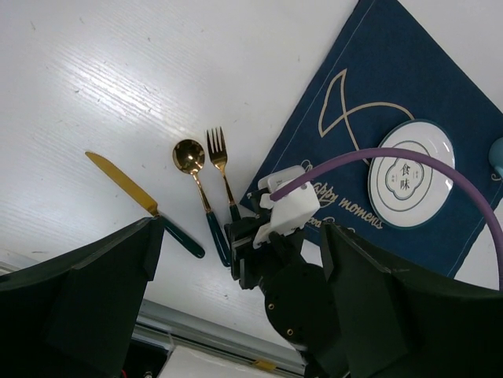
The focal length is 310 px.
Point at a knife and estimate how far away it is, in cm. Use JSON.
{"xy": [128, 185], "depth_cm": 38.4}
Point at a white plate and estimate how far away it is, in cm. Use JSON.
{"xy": [407, 192], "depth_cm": 51.7}
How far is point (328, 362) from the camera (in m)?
0.214
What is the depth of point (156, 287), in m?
0.422
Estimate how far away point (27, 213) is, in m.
0.357
